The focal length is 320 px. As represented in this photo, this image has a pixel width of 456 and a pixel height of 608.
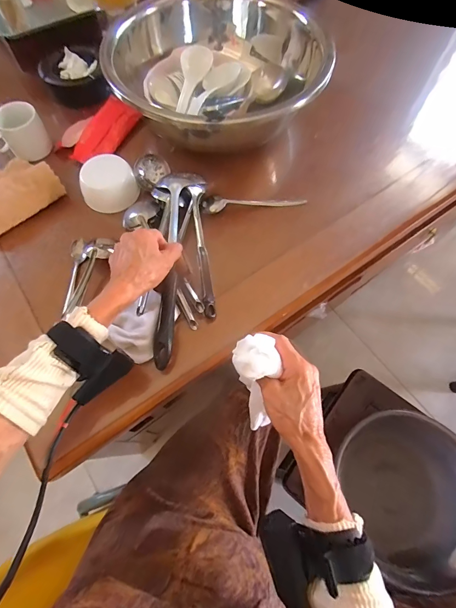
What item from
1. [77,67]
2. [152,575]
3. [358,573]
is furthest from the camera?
[77,67]

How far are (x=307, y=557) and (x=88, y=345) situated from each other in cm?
28.5

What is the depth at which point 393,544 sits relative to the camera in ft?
1.812

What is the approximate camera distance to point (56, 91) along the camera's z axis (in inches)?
26.20

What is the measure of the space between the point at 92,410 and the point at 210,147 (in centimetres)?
47.3

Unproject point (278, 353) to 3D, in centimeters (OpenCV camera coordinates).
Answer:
(5.3, 5.1, 33.9)

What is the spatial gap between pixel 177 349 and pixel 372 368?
69.5cm

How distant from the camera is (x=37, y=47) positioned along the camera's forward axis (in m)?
0.661

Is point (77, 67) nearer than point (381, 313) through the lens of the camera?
Yes

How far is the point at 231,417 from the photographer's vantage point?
1.482 feet

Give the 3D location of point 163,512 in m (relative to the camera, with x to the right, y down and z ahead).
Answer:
(-0.083, 0.268, 0.419)

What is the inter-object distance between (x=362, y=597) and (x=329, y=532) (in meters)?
0.047

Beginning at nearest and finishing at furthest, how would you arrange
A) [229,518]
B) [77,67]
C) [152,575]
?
1. [152,575]
2. [229,518]
3. [77,67]

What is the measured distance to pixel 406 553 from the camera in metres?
0.545

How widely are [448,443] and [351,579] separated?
0.363m

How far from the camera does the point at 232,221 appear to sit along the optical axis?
53.7cm

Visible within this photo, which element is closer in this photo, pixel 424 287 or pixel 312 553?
pixel 312 553

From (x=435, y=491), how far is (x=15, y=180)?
33.20 inches

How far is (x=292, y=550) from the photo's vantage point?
29.7cm

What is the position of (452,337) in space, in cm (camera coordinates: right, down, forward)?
(70.5, 10.4, 102.9)

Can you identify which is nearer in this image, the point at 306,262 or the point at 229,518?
the point at 229,518

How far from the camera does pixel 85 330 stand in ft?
1.082

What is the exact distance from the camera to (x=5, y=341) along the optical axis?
447 millimetres
